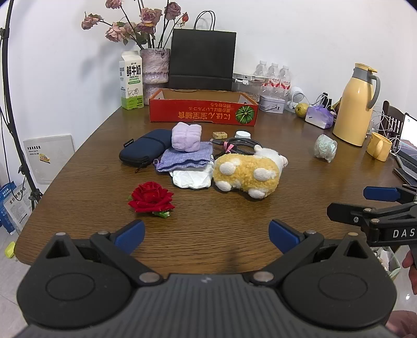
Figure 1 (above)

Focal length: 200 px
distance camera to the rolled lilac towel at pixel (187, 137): 14 inches.
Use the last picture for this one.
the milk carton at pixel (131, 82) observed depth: 25 inches.
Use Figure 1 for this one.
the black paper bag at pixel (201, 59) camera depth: 26 inches.
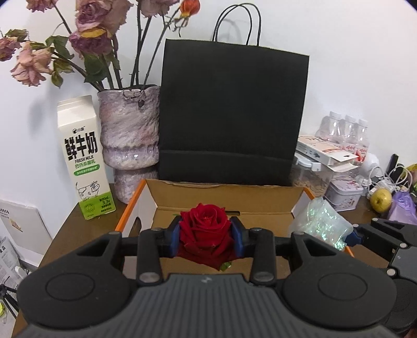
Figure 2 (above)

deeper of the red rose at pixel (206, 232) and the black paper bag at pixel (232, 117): The black paper bag.
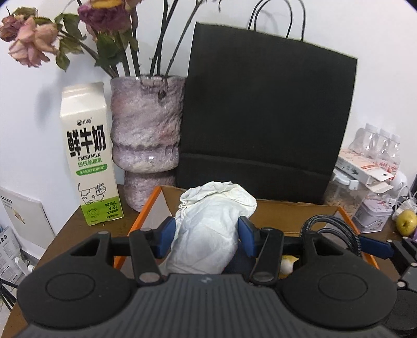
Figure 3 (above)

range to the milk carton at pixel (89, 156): 10 inches.
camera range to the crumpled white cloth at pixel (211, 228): 5 inches.
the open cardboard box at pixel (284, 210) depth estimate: 12 inches.
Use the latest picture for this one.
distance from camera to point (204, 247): 5 inches.
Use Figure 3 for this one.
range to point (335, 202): 12 inches.
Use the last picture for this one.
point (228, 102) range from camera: 10 inches.
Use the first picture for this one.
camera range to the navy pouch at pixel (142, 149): 13 inches.
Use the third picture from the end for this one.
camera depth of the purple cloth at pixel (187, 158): 12 inches.
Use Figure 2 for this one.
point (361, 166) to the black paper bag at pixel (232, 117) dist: 18 inches.
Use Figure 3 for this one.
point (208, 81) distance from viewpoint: 10 inches.
